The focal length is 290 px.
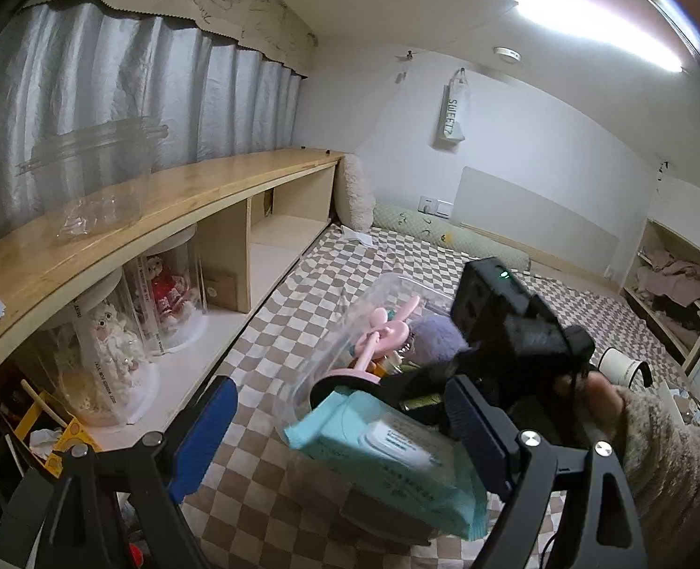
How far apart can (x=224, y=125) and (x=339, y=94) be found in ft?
2.389

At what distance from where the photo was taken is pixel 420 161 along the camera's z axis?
4.336 feet

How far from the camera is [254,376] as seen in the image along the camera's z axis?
0.470 m

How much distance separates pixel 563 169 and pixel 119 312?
1.838m

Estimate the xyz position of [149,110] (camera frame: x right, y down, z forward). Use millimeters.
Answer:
(-437, -397, 433)

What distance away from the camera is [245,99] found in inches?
31.53

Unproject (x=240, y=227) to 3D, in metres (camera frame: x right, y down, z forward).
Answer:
(-0.197, -0.105, 0.487)

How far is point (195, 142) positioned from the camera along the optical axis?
658 millimetres

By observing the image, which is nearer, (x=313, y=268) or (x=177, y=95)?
(x=177, y=95)

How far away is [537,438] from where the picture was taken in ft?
0.205

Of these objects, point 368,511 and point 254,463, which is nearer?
point 368,511

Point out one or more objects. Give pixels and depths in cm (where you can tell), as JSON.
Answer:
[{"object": "clear plastic container", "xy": [336, 345]}, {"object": "empty clear tub", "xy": [98, 177]}, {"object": "pink stand fan", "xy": [374, 340], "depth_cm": 33.2}, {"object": "purple plush", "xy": [435, 340], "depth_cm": 40.3}, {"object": "long wooden shelf", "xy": [153, 204], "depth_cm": 26.8}, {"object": "white cup", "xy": [622, 365]}]

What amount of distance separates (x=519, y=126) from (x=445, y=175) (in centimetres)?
50.5

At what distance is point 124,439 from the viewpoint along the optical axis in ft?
0.887

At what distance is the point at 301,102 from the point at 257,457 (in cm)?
149.4

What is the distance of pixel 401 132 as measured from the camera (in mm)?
1268

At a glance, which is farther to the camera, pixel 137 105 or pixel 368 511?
pixel 137 105

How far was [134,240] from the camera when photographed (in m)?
0.226
